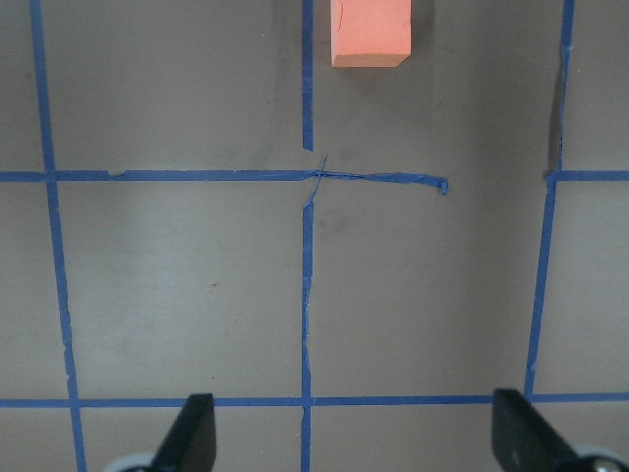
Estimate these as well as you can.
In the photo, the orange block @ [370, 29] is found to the right of the gripper.
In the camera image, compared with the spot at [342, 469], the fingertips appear higher.
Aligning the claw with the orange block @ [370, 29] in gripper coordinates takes 2.8 cm right and 19.9 cm up.
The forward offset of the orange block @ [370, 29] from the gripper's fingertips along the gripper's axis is 21.7 cm.
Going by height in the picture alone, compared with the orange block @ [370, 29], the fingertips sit lower.
